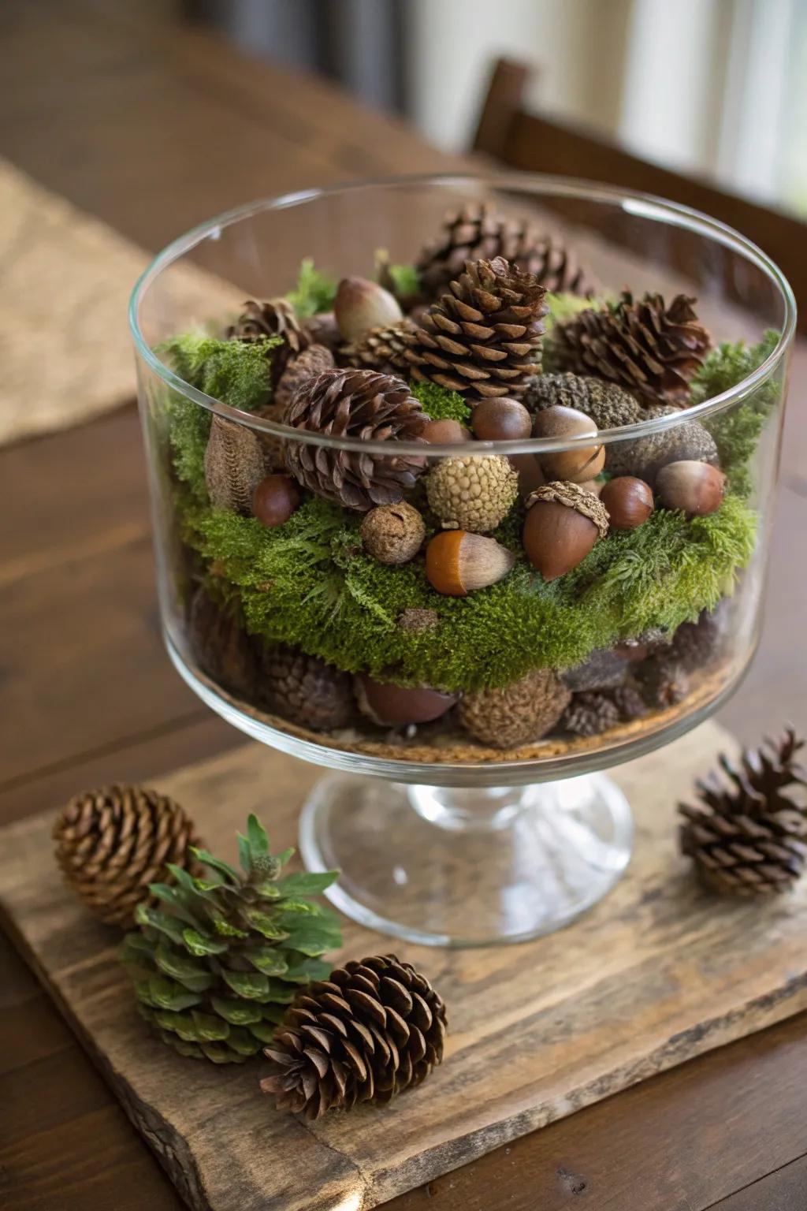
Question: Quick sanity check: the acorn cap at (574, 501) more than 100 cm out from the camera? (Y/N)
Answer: N

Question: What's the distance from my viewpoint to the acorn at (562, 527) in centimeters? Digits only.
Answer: 59.0

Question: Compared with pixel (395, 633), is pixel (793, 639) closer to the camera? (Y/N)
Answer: N

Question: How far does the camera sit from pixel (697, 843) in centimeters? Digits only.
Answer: 70.7

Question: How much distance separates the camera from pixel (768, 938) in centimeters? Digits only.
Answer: 69.2

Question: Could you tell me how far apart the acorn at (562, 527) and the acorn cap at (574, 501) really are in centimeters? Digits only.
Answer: 0.8

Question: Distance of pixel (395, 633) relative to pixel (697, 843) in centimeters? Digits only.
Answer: 16.0

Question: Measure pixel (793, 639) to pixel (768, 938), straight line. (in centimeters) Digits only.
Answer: 17.1

